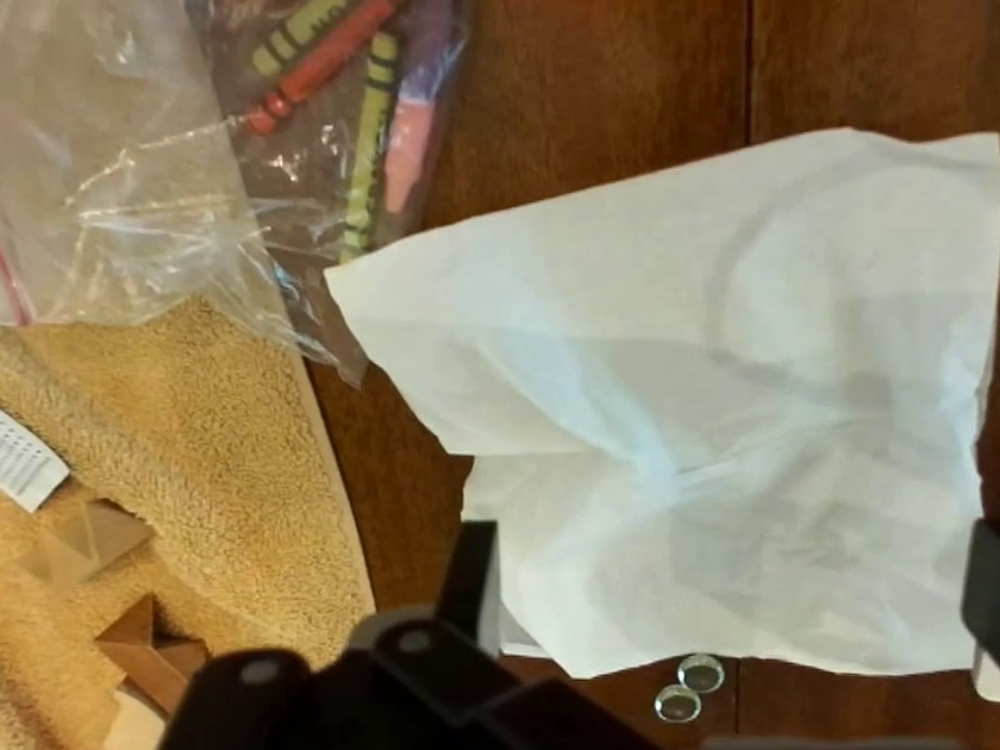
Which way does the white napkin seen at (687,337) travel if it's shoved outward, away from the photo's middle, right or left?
right
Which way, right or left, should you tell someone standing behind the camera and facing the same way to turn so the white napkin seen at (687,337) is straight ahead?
right
